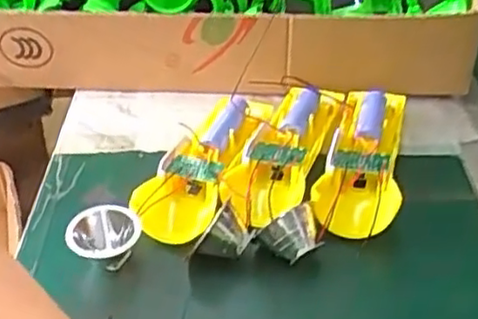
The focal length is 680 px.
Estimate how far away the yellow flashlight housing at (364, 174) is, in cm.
46.6
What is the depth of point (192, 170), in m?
0.454
